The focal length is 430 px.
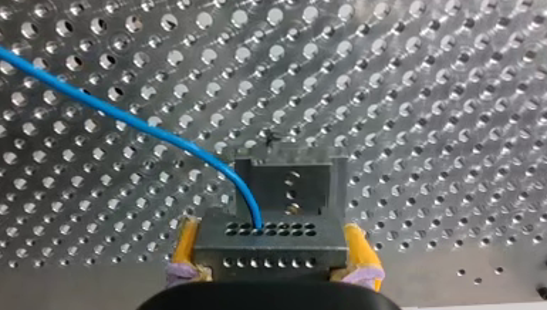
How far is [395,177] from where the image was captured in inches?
11.65

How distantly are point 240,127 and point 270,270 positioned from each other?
0.557 ft

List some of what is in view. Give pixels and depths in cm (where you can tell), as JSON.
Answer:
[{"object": "grey connector", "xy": [264, 241], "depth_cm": 11.6}, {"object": "grey holder", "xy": [290, 181], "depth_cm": 16.2}, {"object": "blue cable", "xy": [118, 118]}]

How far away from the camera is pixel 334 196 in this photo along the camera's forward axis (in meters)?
0.16

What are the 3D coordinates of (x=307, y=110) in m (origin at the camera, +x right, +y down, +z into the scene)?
(0.022, -0.028, 0.272)

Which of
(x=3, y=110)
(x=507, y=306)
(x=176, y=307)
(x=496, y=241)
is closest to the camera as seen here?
(x=176, y=307)

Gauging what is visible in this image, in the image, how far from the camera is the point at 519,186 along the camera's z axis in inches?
11.89

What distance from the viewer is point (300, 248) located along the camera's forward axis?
0.11 meters

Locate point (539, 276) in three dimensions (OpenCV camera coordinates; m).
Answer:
(0.211, 0.097, 0.341)

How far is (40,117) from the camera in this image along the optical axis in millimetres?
270

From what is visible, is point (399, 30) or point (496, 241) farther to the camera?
point (496, 241)

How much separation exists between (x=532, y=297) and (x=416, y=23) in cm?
25.4

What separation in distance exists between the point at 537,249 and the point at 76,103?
0.35 metres

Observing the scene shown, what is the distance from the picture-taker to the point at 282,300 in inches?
3.03

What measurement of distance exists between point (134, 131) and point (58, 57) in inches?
2.36

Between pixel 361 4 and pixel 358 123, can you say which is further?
pixel 358 123

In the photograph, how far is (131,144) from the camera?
28.0 centimetres

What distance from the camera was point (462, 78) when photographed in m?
0.27
